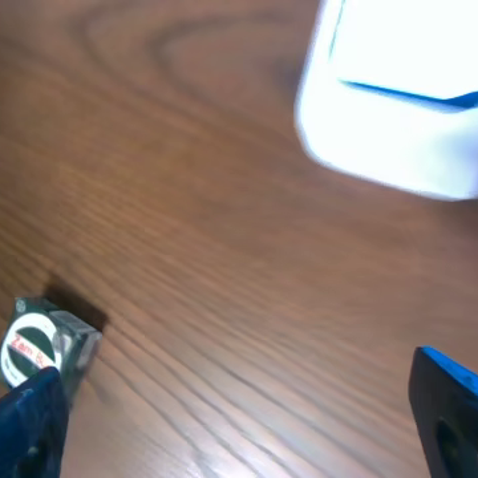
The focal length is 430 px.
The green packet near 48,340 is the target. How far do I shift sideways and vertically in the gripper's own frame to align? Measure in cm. The gripper should go 12cm left and 11cm down.
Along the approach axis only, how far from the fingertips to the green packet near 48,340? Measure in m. It's 0.16m.
